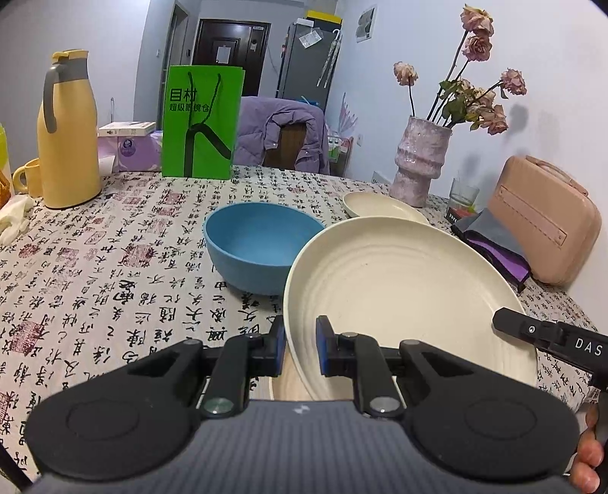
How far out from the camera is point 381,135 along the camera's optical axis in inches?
66.45

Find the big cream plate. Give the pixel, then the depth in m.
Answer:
(399, 296), 0.208 m

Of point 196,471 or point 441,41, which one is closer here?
point 196,471

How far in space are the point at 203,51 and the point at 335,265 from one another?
16.848 ft

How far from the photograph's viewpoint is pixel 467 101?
57.9cm

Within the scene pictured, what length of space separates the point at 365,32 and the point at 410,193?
6.610 feet

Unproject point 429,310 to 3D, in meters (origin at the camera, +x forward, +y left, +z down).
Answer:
(0.205, -0.100, 0.045)

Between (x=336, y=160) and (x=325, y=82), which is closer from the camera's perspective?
(x=336, y=160)

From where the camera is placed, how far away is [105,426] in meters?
0.04

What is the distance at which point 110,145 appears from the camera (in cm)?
55.6

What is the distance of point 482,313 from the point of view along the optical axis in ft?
0.65

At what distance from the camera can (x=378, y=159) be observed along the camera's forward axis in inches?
68.04

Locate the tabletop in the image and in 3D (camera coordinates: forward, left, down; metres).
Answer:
(113,266), at (0.324, 0.257, 0.018)

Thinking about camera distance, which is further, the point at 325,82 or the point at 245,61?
the point at 245,61

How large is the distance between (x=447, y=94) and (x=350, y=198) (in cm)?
34.7

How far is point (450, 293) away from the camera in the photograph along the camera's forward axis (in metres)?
0.21

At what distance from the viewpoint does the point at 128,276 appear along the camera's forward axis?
316 mm

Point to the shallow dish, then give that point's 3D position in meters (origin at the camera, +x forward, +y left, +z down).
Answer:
(380, 205), at (0.664, -0.187, -0.115)

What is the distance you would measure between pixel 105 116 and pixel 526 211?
10.659ft

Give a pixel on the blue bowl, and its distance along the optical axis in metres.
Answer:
(258, 243), 0.392 metres

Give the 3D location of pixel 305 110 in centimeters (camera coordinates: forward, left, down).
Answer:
(123.6, -1.2, -68.0)
